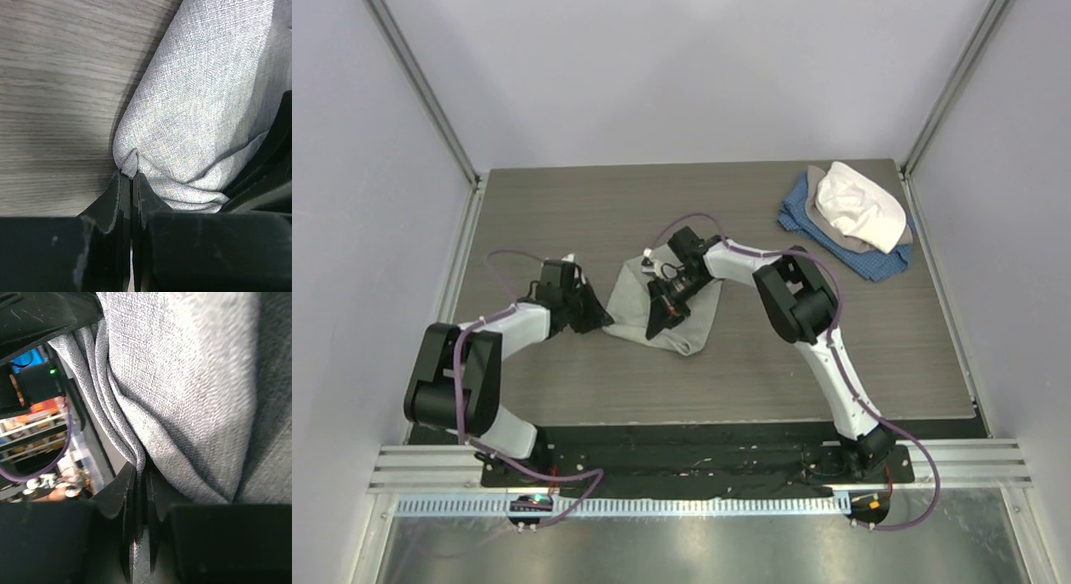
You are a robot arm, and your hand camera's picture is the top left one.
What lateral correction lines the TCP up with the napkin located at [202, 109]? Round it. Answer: right 5cm
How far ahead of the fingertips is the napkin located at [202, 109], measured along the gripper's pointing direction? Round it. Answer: 4cm
